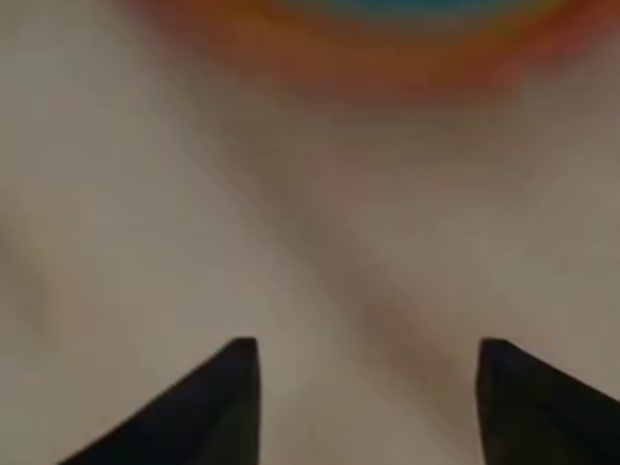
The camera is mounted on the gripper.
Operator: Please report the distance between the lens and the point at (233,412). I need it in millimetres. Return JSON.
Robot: {"result_mm": 80}
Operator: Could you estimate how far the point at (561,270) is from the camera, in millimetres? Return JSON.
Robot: {"result_mm": 283}
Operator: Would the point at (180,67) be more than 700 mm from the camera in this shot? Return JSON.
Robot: {"result": false}
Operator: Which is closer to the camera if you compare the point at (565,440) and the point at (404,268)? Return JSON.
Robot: {"result": "point at (565,440)"}
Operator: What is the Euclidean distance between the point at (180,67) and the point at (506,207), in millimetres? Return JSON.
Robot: {"result_mm": 176}
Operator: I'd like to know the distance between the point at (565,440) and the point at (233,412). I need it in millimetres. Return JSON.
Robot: {"result_mm": 40}
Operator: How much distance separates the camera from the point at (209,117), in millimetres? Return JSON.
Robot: {"result_mm": 323}
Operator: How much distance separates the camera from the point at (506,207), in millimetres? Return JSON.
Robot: {"result_mm": 290}
